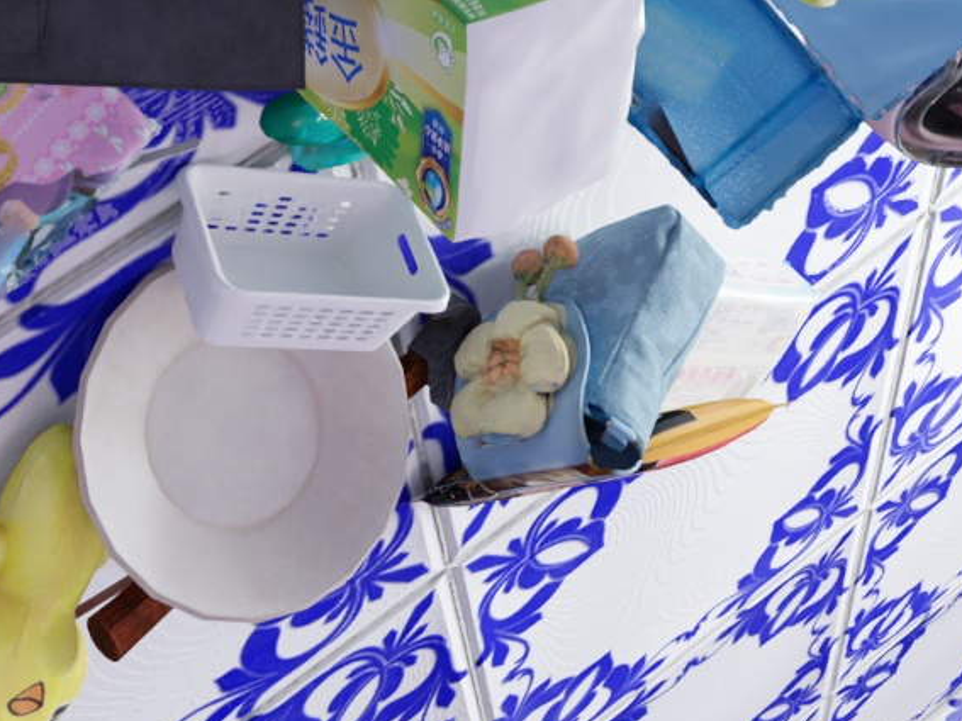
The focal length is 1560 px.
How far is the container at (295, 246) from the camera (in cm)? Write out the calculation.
Opposite edges: (172, 255), (445, 278)
Actual size ≈ 13.2 cm
Apparent size = sqrt((445 - 172)^2 + (278 - 255)^2) = 274 px
Depth = focal length * actual size / apparent size = 1560 * 13.2 / 274 = 75.2 cm
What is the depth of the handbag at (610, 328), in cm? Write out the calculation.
Opposite edges: (672, 206), (518, 477)
Actual size ≈ 18.1 cm
Apparent size = sqrt((672 - 518)^2 + (477 - 206)^2) = 312 px
Depth = focal length * actual size / apparent size = 1560 * 18.1 / 312 = 90.5 cm
